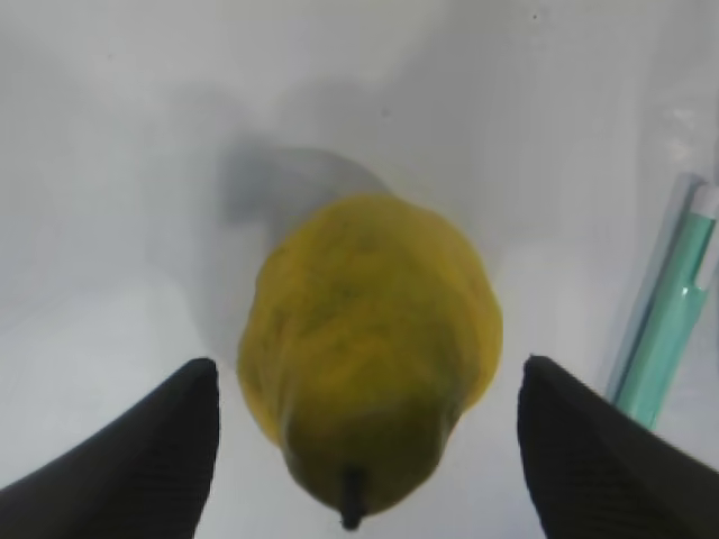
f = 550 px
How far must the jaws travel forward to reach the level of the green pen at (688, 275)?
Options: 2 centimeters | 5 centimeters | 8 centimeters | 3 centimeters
8 centimeters
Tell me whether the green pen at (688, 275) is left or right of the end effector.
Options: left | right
right
